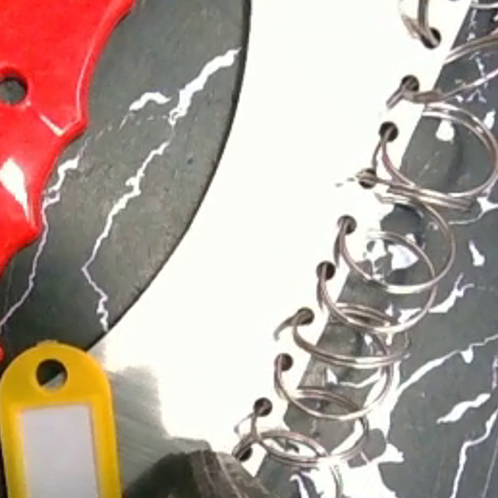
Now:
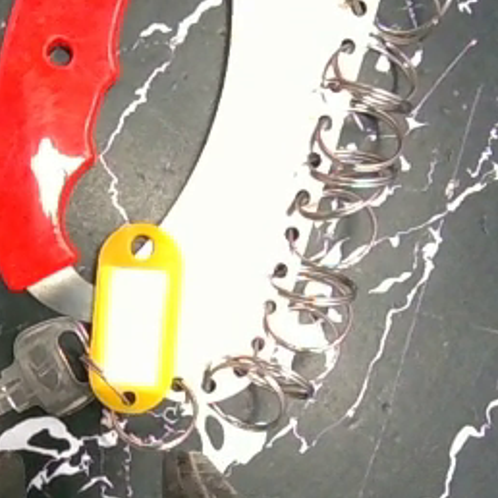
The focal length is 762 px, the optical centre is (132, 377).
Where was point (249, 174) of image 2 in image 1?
[279, 281]
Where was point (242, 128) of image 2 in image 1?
[267, 222]
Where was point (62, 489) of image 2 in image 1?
out of view
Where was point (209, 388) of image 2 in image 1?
out of view
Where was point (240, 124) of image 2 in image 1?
[264, 218]
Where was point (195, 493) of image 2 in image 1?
on the gripper
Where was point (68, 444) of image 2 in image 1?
out of view
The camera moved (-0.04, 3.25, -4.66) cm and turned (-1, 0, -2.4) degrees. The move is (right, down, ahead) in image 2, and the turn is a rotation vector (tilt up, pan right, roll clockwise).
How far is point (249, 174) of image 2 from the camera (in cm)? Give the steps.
Same point in image 1: (279, 281)
Lens distortion: small
Without the rotation = (279, 281) rotated by (1, 0, 2.4) degrees = (284, 274)
Disparity in y = 274 - 174 = 100 px
Pixels from centre = 274 - 377 = -103 px
Depth = (focal length × move down - pixels from centre × move ahead) / disparity = (762 × 3.25 - (-103) × (-4.66)) / 100 = (2476.5 - 479.98) / 100 = 1996.52 / 100 = 20.0 cm
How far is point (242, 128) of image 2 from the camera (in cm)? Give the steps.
Same point in image 1: (267, 222)
Lens distortion: small
Without the rotation = (267, 222) rotated by (1, 0, 2.4) degrees = (274, 214)
Disparity in y = 214 - 128 = 86 px
Pixels from centre = 214 - 377 = -163 px
Depth = (focal length × move down - pixels from centre × move ahead) / disparity = (762 × 3.25 - (-163) × (-4.66)) / 86 = (2476.5 - 759.58) / 86 = 1716.92 / 86 = 20.0 cm
